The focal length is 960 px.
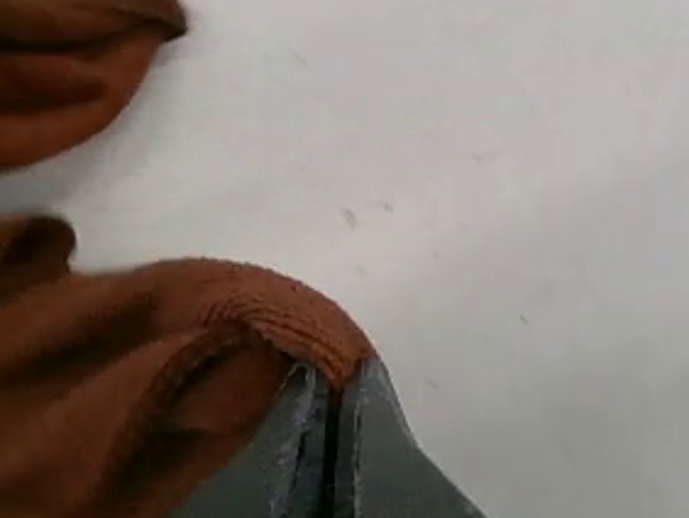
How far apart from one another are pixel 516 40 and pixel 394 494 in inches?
12.82

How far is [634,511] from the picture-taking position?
352 millimetres

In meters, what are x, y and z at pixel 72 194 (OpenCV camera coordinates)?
(-0.092, -0.022, 0.327)

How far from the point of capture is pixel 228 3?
0.360 metres

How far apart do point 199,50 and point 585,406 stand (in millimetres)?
196

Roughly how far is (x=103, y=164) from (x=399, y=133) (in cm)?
11.0

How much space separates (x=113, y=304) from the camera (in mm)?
262

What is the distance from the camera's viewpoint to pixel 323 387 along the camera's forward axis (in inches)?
5.28

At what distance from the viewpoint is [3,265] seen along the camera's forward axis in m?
0.300

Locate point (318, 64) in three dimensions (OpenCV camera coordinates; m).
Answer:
(-0.010, -0.074, 0.363)

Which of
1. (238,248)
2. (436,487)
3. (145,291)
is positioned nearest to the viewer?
(436,487)

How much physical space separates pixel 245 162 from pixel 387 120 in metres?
0.058

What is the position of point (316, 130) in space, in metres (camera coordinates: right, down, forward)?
(-0.010, -0.048, 0.357)

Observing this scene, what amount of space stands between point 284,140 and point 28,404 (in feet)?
0.442

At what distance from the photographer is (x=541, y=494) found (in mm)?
344

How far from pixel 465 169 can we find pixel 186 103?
0.109m

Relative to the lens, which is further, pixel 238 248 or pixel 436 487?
pixel 238 248

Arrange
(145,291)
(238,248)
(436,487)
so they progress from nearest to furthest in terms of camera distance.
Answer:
(436,487), (145,291), (238,248)

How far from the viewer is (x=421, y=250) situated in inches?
14.00

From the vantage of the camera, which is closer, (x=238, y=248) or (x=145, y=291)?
(x=145, y=291)

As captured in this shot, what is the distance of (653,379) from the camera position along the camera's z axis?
1.206 feet

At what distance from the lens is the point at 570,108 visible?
0.389m
